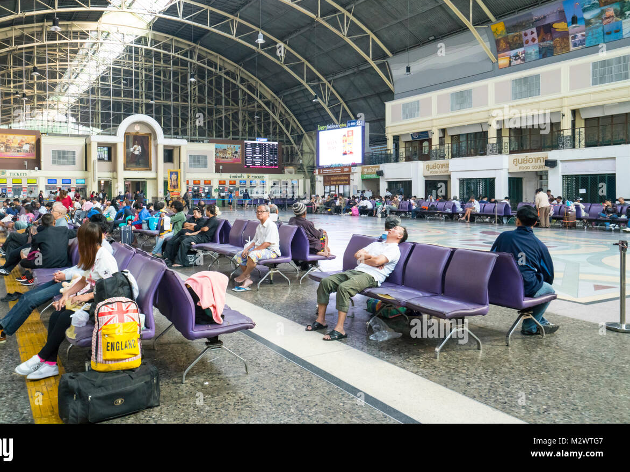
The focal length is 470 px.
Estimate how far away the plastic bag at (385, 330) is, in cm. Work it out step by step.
Endpoints: (369, 335), (401, 335)
Real span ≈ 34.4 cm
Span in pixels = 401 - 369 = 32 px
Distance = focal length * real span / span in pixels = 470 * 34.4 / 32 = 505.2 cm
